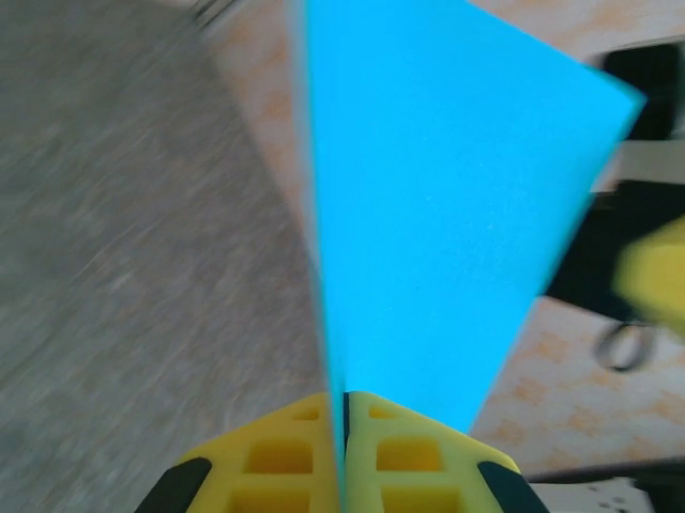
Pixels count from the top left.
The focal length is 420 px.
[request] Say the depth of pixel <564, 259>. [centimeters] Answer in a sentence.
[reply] It's roughly 22.2 centimeters from the lens.
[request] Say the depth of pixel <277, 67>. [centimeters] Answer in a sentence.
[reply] It's roughly 73.3 centimeters from the lens.
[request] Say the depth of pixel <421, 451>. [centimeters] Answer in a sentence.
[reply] It's roughly 7.1 centimeters from the lens.
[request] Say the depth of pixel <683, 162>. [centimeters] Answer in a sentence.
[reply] It's roughly 18.3 centimeters from the lens.
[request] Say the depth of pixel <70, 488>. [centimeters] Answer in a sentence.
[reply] It's roughly 30.8 centimeters from the lens.
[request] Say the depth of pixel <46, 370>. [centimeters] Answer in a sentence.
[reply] It's roughly 32.3 centimeters from the lens.
